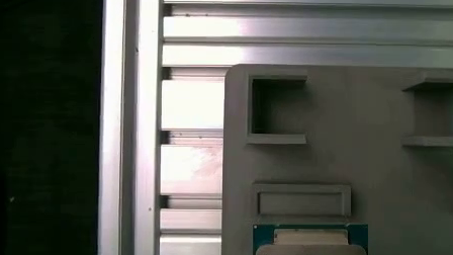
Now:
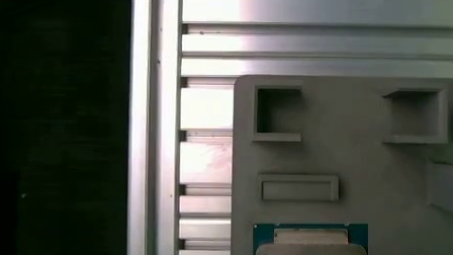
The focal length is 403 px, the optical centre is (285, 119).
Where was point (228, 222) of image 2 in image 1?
[217, 240]
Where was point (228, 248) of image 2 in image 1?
out of view
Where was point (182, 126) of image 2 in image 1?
[163, 126]
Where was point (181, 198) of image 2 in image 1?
[162, 212]
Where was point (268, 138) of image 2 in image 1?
[266, 140]
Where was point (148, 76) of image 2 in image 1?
[122, 66]
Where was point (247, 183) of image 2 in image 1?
[240, 194]
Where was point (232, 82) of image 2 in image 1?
[222, 73]
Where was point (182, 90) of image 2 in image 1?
[163, 83]
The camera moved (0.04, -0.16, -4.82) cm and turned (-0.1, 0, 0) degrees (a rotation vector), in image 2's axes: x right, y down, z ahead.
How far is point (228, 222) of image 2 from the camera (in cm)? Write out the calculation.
Match in image 1: (217, 240)
Lens distortion: small
With the camera's turn undone = (217, 240) rotated by (0.1, 0, 0) degrees = (217, 239)
Shift in y = 239 - 222 = 17 px
Pixels from centre = 239 - 119 = 120 px
Depth = (focal length * move down - pixels from centre * move ahead) / shift = (403 * (-0.16) - 120 * (-4.82)) / 17 = (-64.48 - (-578.4)) / 17 = 513.92 / 17 = 30.2 cm
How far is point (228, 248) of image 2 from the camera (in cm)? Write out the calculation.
Match in image 1: out of view, so can't triangulate
Depth by eye ~ 29.6 cm
